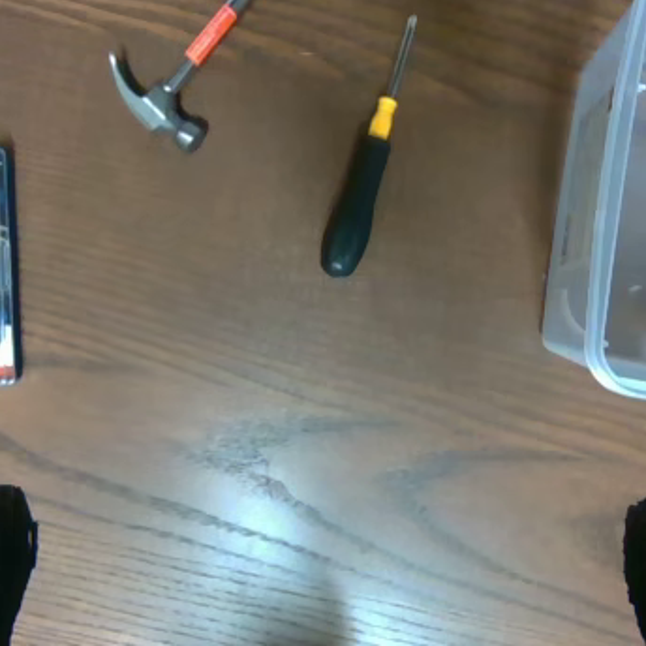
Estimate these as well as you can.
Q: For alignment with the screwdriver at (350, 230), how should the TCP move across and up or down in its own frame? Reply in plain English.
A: Go 1.0 centimetres right and 3.4 centimetres down.
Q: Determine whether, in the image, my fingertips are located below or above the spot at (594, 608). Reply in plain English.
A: The fingertips appear above the spot at (594, 608) in the image.
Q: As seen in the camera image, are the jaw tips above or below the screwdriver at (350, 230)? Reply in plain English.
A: In the camera image, the jaw tips are below the screwdriver at (350, 230).
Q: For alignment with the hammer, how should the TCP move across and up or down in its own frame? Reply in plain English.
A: 9.8 centimetres left and 2.6 centimetres up, roughly.
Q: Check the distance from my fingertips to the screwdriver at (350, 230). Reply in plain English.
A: About 24.3 centimetres.
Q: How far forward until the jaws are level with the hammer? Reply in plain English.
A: 27.8 centimetres forward.
